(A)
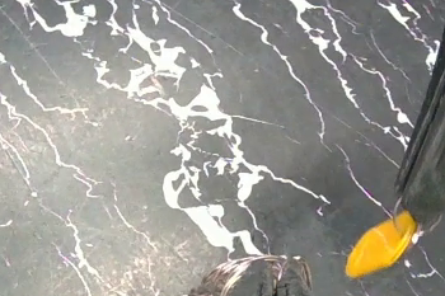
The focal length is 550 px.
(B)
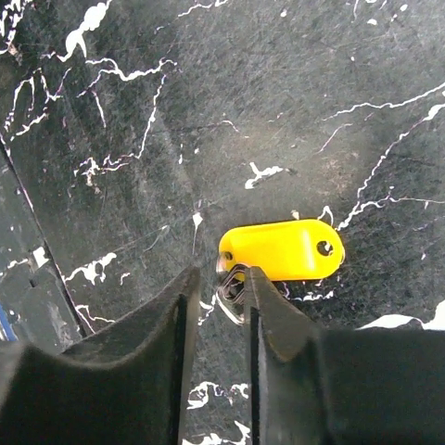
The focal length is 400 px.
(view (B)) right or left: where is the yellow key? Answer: right
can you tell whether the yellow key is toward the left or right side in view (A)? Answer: right
